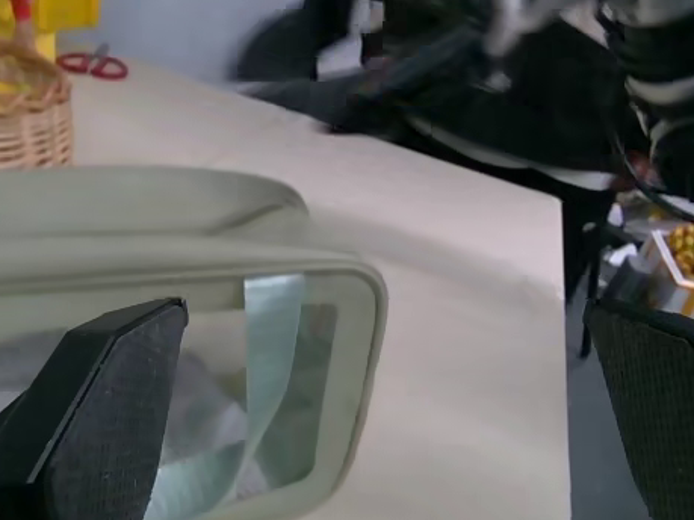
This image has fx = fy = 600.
Looking through the camera, the spot at pixel (307,425) is about 272 millimeters away.
Measured from the camera, the spot at pixel (670,139) is 370 millimeters away.
The actual distance between the spot at pixel (285,380) and the spot at pixel (663,324) is close to 182 millimeters.
The distance from the spot at pixel (304,449) to the spot at pixel (670,139) is 288 millimeters.
In this image, the depth of the spot at pixel (663,324) is roughly 82 millimeters.
In this image, the depth of the spot at pixel (511,304) is roughly 531 millimeters.
